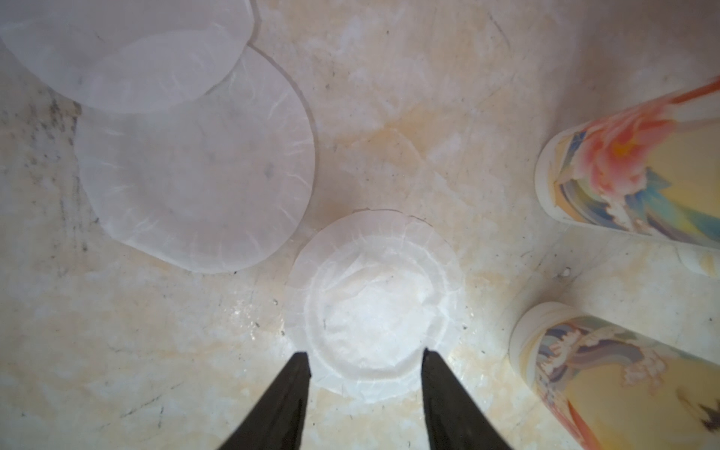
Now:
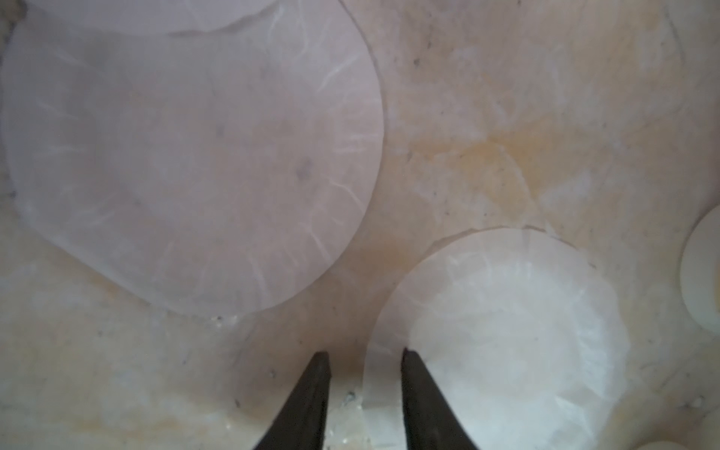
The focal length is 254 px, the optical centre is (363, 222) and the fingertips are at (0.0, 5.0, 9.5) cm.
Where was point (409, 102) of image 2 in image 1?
[328, 113]
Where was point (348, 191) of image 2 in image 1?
[298, 178]
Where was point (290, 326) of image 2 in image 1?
[280, 270]
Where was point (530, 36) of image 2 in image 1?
[399, 52]
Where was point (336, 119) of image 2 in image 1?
[282, 134]
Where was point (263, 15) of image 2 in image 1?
[224, 80]
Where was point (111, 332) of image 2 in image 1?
[171, 294]
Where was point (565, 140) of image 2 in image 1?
[437, 116]
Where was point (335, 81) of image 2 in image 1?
[277, 111]
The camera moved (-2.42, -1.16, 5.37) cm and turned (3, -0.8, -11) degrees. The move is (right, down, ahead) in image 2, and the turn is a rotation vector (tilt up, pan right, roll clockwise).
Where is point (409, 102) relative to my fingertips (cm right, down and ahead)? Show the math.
In image 1: (328, 113)
Lens distortion: small
Corrected for the turn = (328, 113) rotated by (-3, 0.8, 11) degrees = (352, 124)
Parallax in x = 352 − 409 = -57 px
Pixels from centre = 352 − 363 = -11 px
Depth = (focal length × move right − pixels from centre × move ahead) ÷ parallax = (254 × (-2.42) − (-11) × 5.37) ÷ (-57) = (-614.68 − (-59.07)) ÷ (-57) = -555.61 ÷ (-57) = 9.7 cm
Right of the camera ≈ 1.8 cm
Down from the camera ≈ -4.3 cm
From the fingertips = (right, down, depth) − fingertips = (1.8, -4.3, 9.7) − (0.0, 5.0, 9.5) = (1.8, -9.3, 0.2) cm
Between the fingers? no
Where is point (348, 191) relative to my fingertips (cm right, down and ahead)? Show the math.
In image 1: (298, 178)
Lens distortion: small
Corrected for the turn = (298, 178) rotated by (-3, 0.8, 11) degrees = (310, 181)
Parallax in x = 310 − 348 = -38 px
Pixels from centre = 310 − 363 = -53 px
Depth = (focal length × move right − pixels from centre × move ahead) ÷ parallax = (254 × (-2.42) − (-53) × 5.37) ÷ (-38) = (-614.68 − (-284.61)) ÷ (-38) = -330.07 ÷ (-38) = 8.7 cm
Right of the camera = (x − centre x) × depth ÷ focal length = (348 − 363) × 8.7 ÷ 254 = -0.5 cm
Down from the camera = (y − centre y) × depth ÷ focal length = (191 − 222) × 8.7 ÷ 254 = -1.1 cm
From the fingertips = (right, down, depth) − fingertips = (-0.5, -1.1, 8.7) − (0.0, 5.0, 9.5) = (-0.5, -6.1, -0.8) cm
Between the fingers? no
